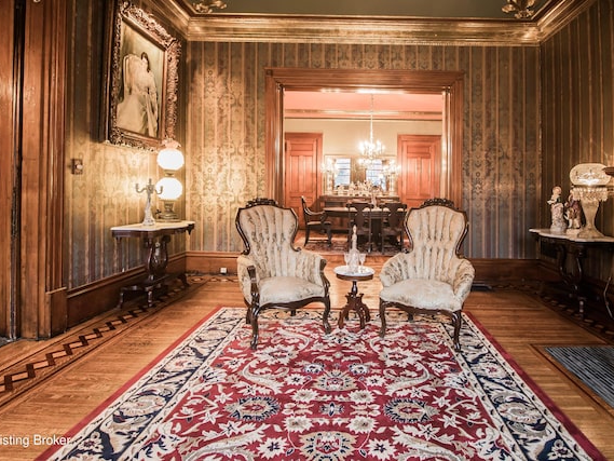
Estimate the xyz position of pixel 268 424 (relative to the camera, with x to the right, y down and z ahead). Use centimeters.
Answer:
(-20, 98, 204)

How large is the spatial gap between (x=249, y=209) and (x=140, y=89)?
1.95 meters

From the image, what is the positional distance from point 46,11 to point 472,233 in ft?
18.1

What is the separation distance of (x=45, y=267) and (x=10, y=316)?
48 centimetres

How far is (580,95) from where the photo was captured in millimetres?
4907

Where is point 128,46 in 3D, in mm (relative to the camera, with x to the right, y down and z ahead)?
(-1847, -1901, 4167)

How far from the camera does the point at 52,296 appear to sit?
10.7 ft

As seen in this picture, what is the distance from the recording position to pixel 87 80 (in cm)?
374

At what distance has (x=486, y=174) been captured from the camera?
5930 mm

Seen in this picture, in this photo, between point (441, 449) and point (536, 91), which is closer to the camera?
point (441, 449)

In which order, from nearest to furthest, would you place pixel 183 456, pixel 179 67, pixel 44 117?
pixel 183 456 → pixel 44 117 → pixel 179 67

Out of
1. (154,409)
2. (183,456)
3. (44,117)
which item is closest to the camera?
(183,456)

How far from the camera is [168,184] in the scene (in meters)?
4.68

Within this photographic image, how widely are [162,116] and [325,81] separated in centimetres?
240

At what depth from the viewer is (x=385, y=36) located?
588 cm

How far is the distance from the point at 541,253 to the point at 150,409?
553 centimetres

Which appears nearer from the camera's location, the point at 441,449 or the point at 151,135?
the point at 441,449

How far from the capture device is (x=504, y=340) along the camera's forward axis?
134 inches

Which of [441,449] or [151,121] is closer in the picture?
[441,449]

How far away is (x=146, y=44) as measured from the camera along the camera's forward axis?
4478 mm

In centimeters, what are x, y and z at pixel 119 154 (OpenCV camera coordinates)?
(-199, -80, 426)

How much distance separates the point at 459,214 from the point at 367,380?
1.90m

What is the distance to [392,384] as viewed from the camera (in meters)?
2.52
